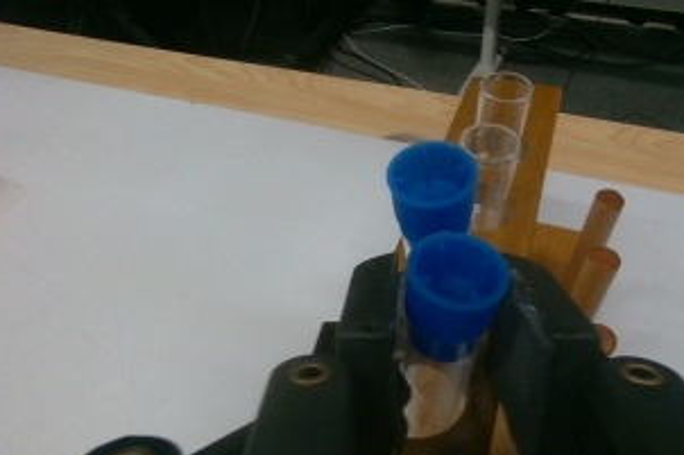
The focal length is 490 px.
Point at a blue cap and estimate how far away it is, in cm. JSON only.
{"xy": [433, 170], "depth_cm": 7.9}
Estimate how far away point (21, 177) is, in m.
0.297
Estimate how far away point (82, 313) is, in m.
0.228
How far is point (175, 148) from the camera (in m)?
0.312
